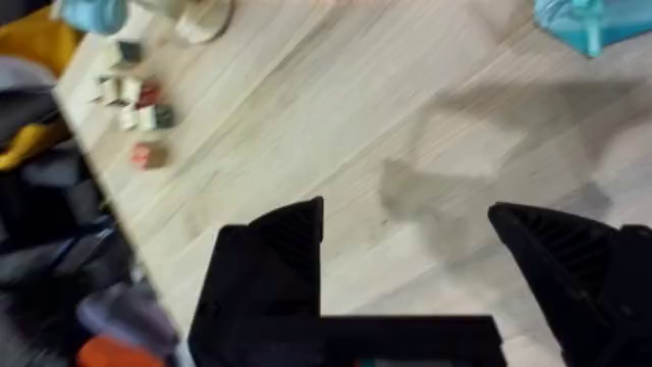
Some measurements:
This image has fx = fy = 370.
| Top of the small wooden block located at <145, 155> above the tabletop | 1.2 in |
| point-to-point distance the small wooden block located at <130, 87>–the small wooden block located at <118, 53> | 2.2 in |
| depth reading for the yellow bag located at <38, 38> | 37.4 in |
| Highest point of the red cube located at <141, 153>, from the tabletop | 1.2 in |
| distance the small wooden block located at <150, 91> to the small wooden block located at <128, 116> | 1.8 in |
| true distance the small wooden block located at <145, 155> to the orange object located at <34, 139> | 25.4 in |
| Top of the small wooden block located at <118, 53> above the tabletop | 0.9 in |
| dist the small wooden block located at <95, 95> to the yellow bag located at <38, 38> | 23.2 in |
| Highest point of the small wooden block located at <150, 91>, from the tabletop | 0.8 in |
